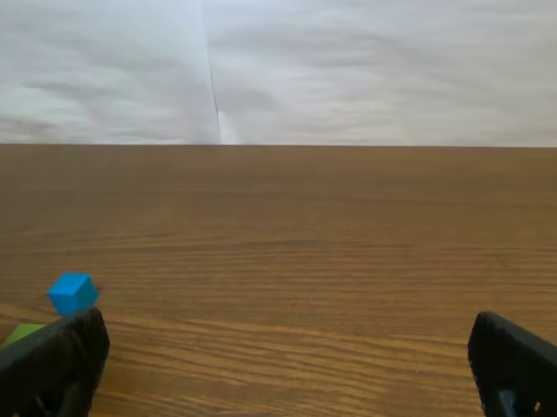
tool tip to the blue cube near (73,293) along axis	18.0 cm
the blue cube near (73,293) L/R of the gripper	left
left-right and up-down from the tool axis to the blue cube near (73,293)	left 18.9 cm / down 14.5 cm
